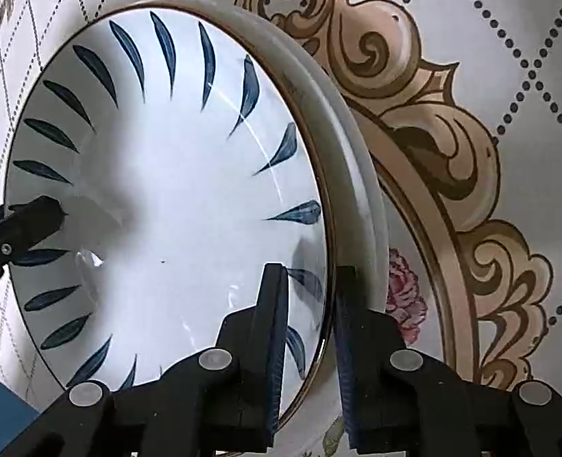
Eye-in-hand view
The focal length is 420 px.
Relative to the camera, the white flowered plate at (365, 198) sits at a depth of 4.5 in.
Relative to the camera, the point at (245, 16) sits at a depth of 5.0 in.
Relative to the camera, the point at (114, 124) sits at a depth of 6.6 in.
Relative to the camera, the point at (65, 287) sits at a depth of 7.6 in.
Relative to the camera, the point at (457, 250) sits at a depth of 5.7 in.
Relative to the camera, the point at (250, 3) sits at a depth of 6.8 in.
